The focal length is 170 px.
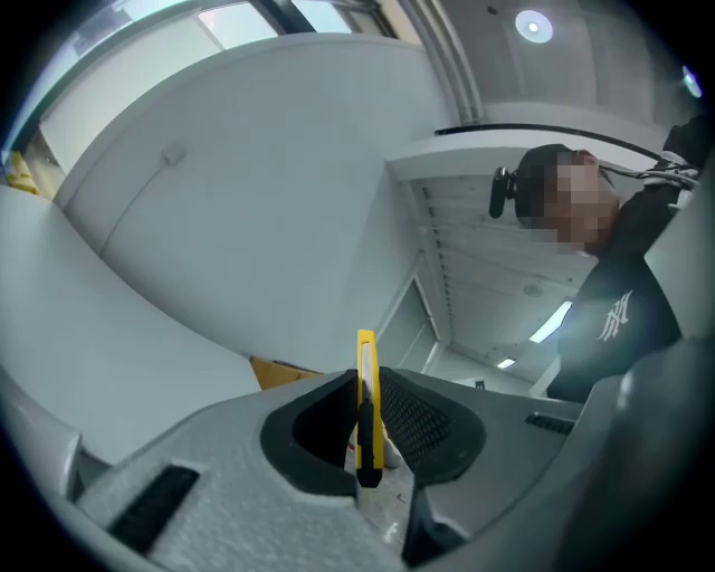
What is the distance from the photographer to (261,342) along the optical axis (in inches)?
37.37

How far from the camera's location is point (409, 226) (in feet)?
5.78

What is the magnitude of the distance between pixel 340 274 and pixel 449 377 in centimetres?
500.5

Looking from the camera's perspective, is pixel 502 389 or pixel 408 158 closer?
pixel 408 158

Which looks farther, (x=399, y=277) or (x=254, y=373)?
(x=399, y=277)

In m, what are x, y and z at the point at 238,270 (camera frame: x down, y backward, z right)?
(-0.075, -0.776, -0.637)

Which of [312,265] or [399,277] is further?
[399,277]

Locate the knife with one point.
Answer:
(369, 409)

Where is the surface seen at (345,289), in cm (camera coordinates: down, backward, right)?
(3.9, -134.9, -11.0)

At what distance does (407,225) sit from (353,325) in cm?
119.2

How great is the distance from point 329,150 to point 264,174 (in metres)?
0.47

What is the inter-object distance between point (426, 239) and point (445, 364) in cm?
439.8

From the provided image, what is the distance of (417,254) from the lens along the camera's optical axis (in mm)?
2035

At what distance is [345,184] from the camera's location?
1.08 meters

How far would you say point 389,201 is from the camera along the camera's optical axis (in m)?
1.43

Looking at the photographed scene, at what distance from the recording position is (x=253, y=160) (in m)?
0.66

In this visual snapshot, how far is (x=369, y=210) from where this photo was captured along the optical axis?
1.30m

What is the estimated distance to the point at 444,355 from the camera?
15.446 feet
